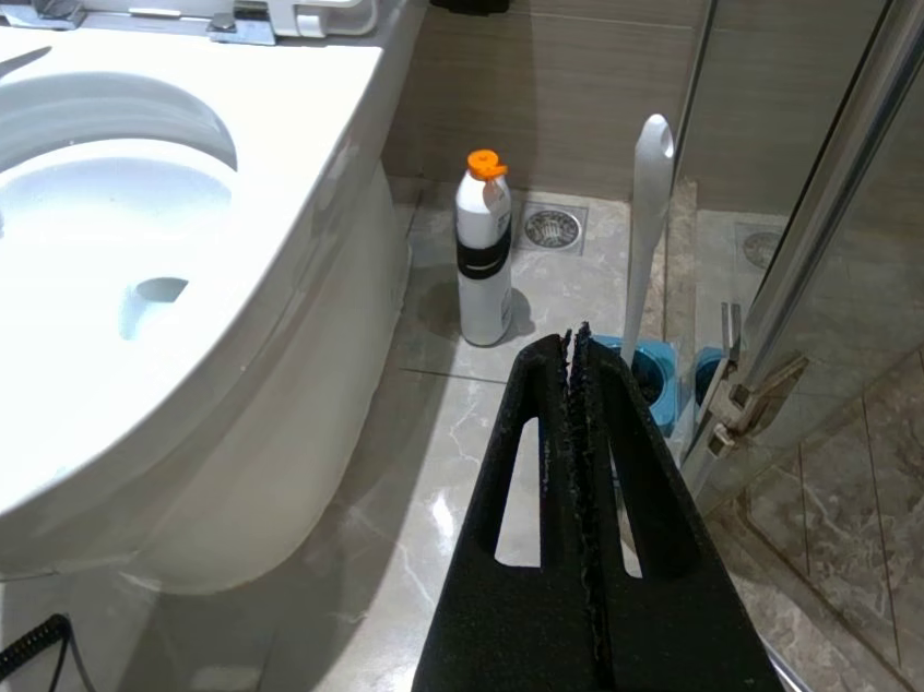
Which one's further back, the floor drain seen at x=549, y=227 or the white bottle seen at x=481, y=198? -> the floor drain
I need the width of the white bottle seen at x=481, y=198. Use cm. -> 6.1 cm
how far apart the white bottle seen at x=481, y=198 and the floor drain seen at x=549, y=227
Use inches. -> 12.5 in
